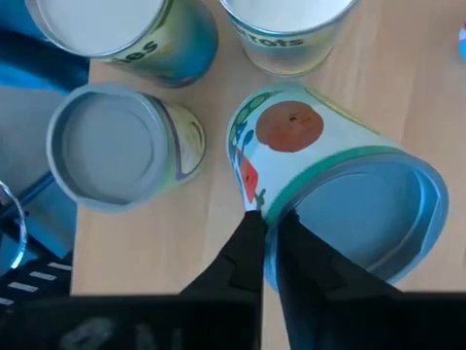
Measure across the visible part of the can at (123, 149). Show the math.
Real size: about 6.1 cm
Opposite edges: (102, 210), (143, 94)
Size in pixels = sqrt((143 - 102)^2 + (210 - 94)^2) = 123 px
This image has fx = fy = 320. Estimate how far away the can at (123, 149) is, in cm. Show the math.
Distance = focal length * real size / size in pixels = 320 * 6.1 / 123 = 15.9 cm
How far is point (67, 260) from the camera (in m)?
0.591
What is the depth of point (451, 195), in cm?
35.2
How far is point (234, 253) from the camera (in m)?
0.074
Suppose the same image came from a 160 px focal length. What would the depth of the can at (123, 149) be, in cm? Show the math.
Distance = focal length * real size / size in pixels = 160 * 6.1 / 123 = 7.9 cm
